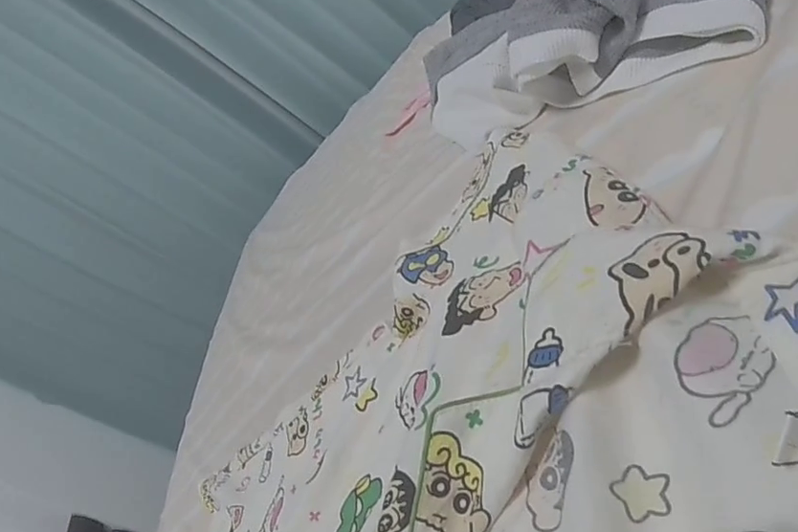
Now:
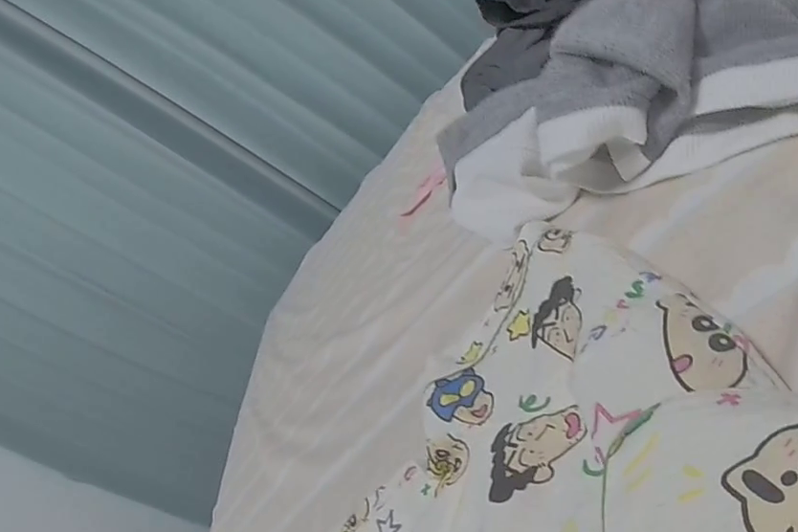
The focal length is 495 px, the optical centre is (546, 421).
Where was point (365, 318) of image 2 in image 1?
[345, 224]
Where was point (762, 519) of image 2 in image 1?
[632, 290]
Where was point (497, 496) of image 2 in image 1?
[448, 330]
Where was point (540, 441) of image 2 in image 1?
[487, 289]
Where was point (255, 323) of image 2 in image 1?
[234, 247]
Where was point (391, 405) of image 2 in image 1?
[365, 288]
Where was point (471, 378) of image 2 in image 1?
[436, 252]
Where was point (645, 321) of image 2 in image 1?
[573, 183]
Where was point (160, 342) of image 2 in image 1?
[137, 262]
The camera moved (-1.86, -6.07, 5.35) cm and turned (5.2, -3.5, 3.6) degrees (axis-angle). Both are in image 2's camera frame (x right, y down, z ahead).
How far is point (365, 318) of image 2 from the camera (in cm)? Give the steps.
Same point in image 1: (345, 224)
Lens distortion: too large to triangulate
Depth by eye: about 58.6 cm
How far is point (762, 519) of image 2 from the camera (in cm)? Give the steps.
Same point in image 1: (632, 290)
Lens distortion: too large to triangulate
Depth by eye: about 12.8 cm
